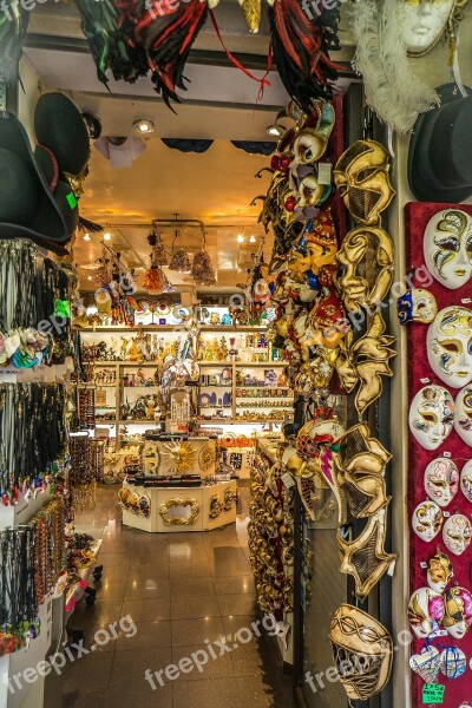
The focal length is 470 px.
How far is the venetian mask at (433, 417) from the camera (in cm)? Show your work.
Edges: (431, 384), (431, 451)
Physical size ≈ 19.0 cm
Size in the image = 451 - 384 = 67 px
Distance from the camera = focal length × physical size / size in the image = 470 × 19.0 / 67 = 133.3 cm
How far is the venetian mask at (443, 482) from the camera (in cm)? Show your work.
Edges: (441, 457), (441, 507)
Physical size ≈ 14.2 cm
Size in the image = 507 - 457 = 50 px
Distance from the camera = focal length × physical size / size in the image = 470 × 14.2 / 50 = 133.5 cm
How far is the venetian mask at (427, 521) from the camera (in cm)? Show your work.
Edges: (427, 500), (427, 542)
Physical size ≈ 12.0 cm
Size in the image = 542 - 500 = 42 px
Distance from the camera = focal length × physical size / size in the image = 470 × 12.0 / 42 = 134.3 cm
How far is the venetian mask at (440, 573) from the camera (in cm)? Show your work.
Edges: (440, 551), (440, 594)
Physical size ≈ 11.7 cm
Size in the image = 594 - 551 = 43 px
Distance from the camera = focal length × physical size / size in the image = 470 × 11.7 / 43 = 127.9 cm
